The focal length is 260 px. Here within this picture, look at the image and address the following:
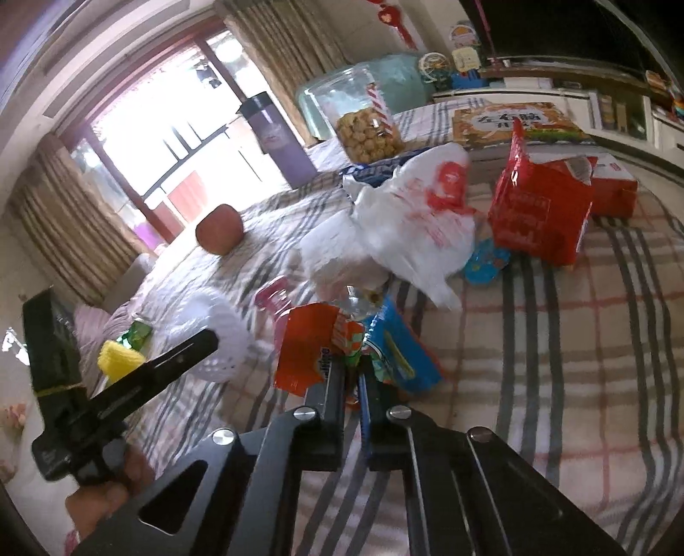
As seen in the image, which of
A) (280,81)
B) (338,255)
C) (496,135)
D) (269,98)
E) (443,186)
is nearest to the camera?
(443,186)

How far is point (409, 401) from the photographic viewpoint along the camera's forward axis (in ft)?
0.395

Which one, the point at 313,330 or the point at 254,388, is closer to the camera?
the point at 313,330

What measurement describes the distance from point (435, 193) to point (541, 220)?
2.15 inches

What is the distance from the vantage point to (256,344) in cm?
21.0

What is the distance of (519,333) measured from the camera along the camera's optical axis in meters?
0.113

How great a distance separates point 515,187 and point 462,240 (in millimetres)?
40

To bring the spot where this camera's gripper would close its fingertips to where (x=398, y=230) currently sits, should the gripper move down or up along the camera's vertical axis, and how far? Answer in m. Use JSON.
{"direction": "up", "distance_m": 0.067}

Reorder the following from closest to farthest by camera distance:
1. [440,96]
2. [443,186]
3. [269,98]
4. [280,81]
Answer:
[443,186], [269,98], [440,96], [280,81]

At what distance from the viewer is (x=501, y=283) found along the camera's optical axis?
13.3cm

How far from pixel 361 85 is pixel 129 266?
2.287 meters

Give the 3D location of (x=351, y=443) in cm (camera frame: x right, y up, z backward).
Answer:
(0.2, -7.8, -12.2)

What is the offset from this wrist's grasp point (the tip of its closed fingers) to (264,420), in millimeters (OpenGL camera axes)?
(-57, -49, -29)

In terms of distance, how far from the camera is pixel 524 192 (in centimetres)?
9.7

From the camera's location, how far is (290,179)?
0.449 m

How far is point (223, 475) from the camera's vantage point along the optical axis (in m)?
0.050

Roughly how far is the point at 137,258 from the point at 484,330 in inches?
90.92

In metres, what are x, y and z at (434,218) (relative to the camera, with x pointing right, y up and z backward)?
(0.043, 0.037, -0.120)

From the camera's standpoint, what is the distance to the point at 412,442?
2.43 inches

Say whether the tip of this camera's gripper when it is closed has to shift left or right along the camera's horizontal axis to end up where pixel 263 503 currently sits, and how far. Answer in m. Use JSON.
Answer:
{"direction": "left", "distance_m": 0.019}

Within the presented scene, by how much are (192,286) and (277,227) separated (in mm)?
183

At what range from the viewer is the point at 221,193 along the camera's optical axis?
3119 mm

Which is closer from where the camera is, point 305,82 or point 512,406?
point 512,406

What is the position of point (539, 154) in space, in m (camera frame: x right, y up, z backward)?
(0.166, 0.121, -0.158)

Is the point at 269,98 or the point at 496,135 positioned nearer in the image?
the point at 496,135

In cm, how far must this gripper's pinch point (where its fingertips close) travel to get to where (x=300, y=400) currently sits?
5.0

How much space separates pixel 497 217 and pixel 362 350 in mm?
93
